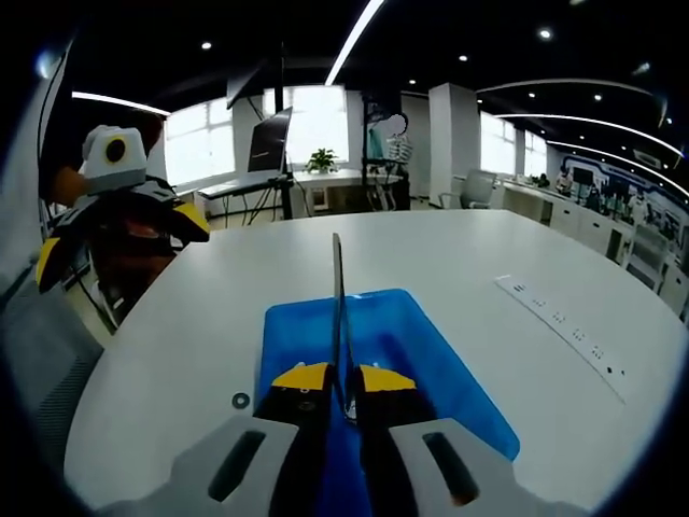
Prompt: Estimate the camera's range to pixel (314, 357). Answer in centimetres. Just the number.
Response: 19.0

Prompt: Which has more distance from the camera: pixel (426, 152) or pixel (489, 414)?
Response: pixel (426, 152)

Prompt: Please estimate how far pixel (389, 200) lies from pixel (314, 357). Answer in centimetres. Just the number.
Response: 227.4

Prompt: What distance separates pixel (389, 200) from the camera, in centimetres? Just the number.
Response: 228.8

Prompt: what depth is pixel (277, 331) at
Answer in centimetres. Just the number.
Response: 17.0

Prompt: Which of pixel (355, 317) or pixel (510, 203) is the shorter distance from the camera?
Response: pixel (355, 317)

